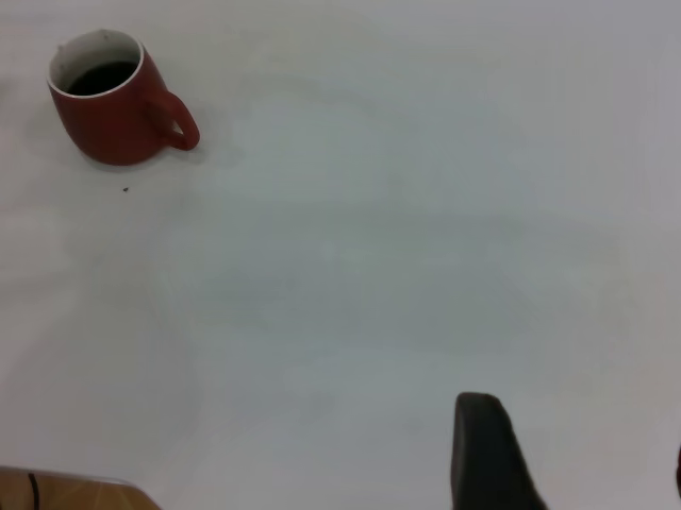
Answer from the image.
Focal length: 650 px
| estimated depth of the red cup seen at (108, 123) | 47.5 centimetres |
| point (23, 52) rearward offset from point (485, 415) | 46.9 centimetres |
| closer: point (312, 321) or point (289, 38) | point (312, 321) |
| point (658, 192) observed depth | 51.0 centimetres |
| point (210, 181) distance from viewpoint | 51.6 centimetres |
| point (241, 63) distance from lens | 57.8 centimetres |
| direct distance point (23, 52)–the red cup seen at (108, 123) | 17.8 centimetres |
